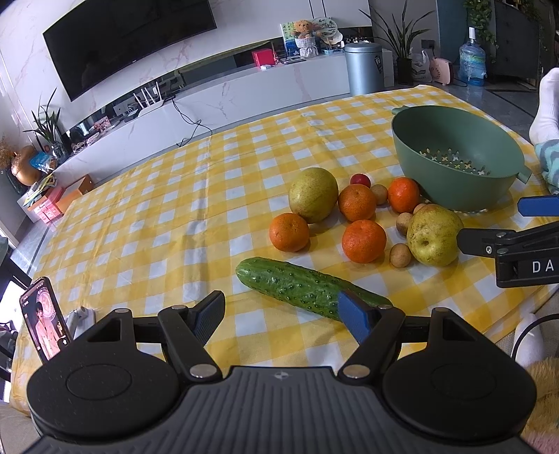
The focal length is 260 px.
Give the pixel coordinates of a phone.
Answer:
(45,321)

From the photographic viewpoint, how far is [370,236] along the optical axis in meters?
0.248

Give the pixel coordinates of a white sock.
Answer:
[547, 104]

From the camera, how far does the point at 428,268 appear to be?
0.246m

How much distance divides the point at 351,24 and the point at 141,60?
1.607 meters

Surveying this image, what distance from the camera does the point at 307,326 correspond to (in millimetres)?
238

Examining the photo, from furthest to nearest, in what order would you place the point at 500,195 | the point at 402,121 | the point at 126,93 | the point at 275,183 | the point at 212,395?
the point at 126,93 > the point at 275,183 > the point at 402,121 > the point at 500,195 > the point at 212,395

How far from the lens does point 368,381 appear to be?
0.057 m

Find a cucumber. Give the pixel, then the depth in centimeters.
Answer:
(300, 286), 23.2 centimeters

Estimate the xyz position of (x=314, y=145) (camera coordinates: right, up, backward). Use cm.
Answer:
(6.2, 16.1, -45.8)

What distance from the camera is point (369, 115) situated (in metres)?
0.510

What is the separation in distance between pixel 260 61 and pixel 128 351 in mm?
1948

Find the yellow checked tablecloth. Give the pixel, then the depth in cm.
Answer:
(174, 195), 45.0 cm

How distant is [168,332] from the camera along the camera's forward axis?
78 mm

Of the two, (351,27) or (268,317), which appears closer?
(268,317)

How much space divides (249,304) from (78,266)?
14.40 inches

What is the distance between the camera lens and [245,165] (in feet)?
1.507

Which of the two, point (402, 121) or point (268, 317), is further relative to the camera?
point (402, 121)

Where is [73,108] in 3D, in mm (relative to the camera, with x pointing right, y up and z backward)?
(-1660, 996, -1411)

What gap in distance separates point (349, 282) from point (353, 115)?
0.426 metres

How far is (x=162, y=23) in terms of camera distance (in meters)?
1.174

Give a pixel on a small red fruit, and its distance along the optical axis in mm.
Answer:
[360,179], 333 mm
